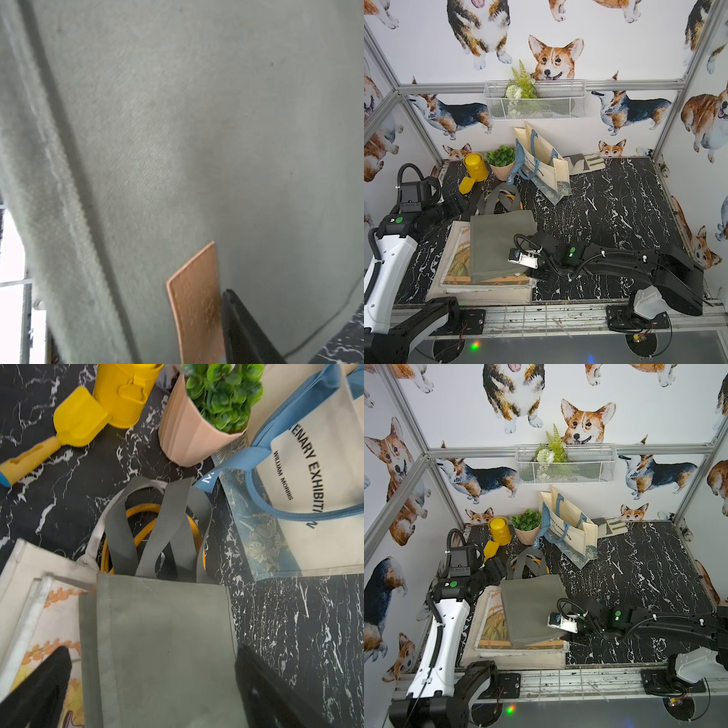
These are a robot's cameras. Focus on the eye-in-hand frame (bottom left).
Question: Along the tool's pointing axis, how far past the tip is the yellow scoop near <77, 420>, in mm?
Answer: 312

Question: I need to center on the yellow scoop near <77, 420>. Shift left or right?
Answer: left

